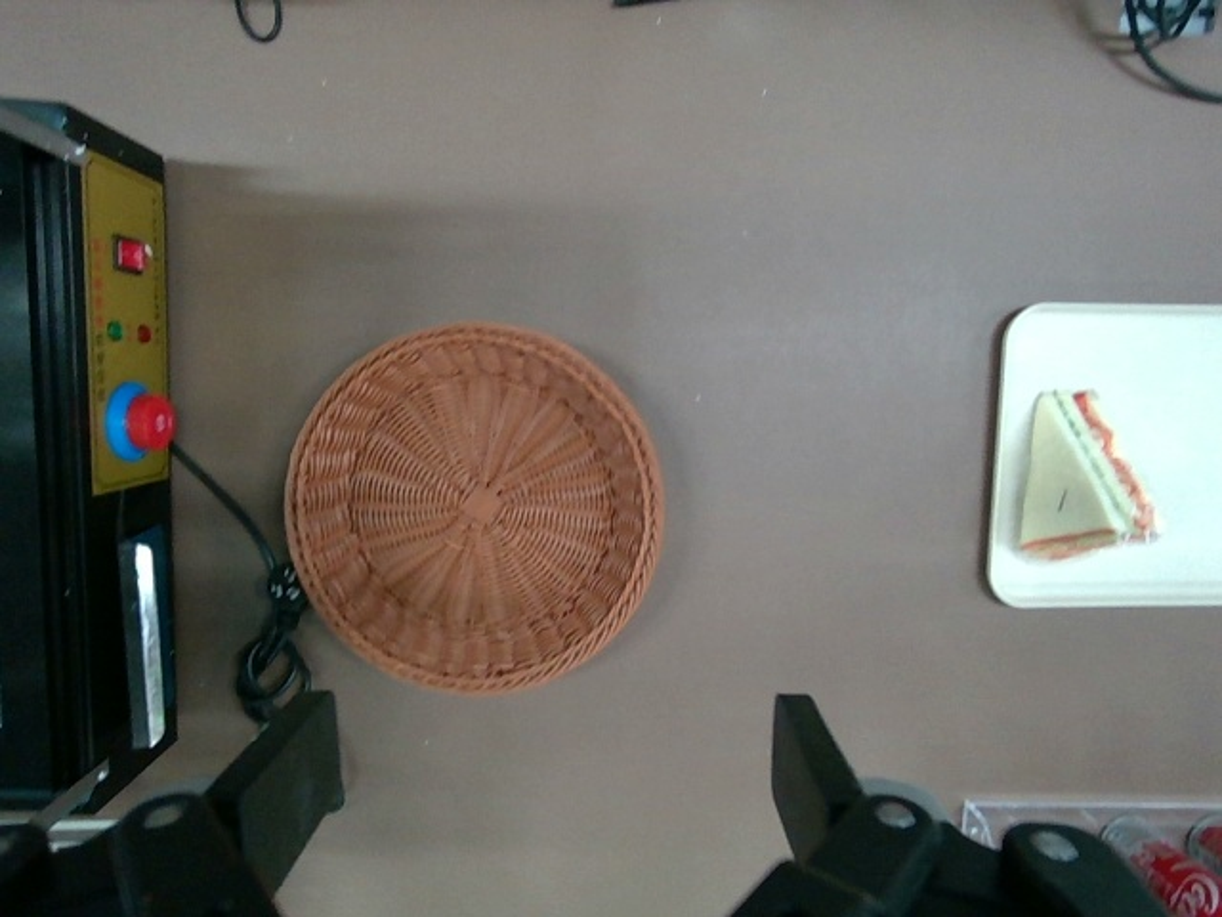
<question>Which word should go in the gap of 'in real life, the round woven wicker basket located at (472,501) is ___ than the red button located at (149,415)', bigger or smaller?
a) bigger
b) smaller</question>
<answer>a</answer>
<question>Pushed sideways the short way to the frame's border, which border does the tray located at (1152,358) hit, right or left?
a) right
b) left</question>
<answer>a</answer>
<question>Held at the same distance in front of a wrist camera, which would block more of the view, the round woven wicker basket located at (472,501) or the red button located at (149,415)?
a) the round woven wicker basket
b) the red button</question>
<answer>a</answer>
